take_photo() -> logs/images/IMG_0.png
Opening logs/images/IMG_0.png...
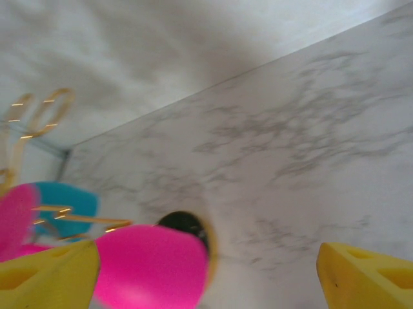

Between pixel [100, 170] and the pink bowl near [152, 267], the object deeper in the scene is pixel [100, 170].
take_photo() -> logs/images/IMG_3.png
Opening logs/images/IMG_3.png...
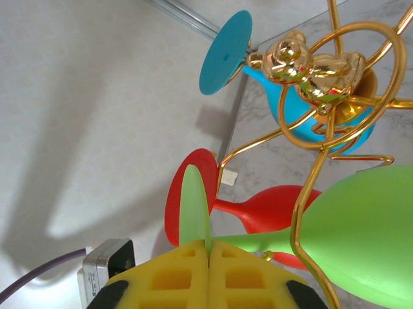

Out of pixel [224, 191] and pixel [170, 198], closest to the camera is pixel [170, 198].
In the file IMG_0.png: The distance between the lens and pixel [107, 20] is 47.2 cm.
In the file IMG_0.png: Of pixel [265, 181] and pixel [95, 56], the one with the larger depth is pixel [95, 56].
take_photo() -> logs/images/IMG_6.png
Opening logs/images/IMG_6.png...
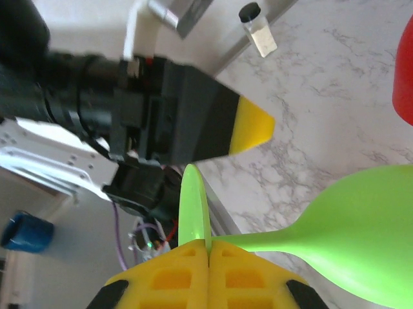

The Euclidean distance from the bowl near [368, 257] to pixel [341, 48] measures 46.2 cm.
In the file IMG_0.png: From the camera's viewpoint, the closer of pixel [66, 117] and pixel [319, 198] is pixel [319, 198].
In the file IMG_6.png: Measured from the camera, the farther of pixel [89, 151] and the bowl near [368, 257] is pixel [89, 151].
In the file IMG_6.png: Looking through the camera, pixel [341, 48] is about 46.3 cm away.
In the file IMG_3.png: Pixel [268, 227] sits 20.8 cm from the camera.
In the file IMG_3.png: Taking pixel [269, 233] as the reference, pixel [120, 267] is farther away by 8.4 cm.
